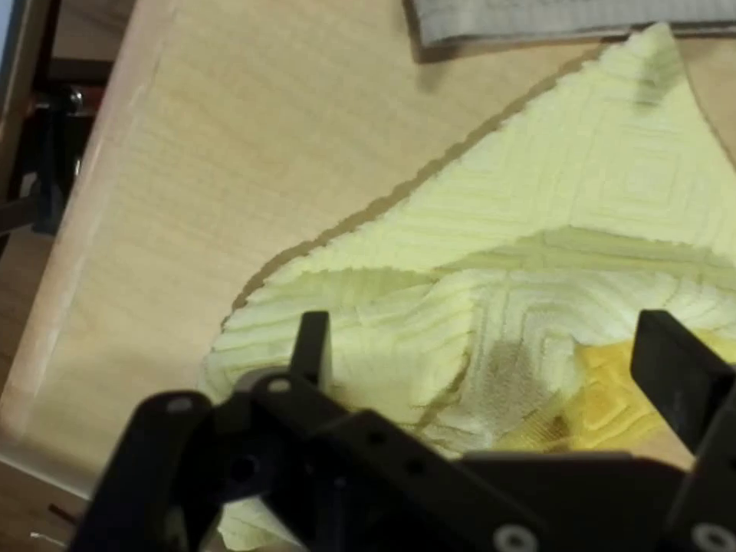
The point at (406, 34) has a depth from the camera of 25.3cm.
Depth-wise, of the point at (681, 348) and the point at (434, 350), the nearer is the point at (681, 348).
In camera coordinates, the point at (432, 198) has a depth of 26.7cm.
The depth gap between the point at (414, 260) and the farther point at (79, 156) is 12.5cm.
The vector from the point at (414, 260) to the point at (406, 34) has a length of 10.4cm.
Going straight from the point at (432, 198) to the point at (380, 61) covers 6.7cm.
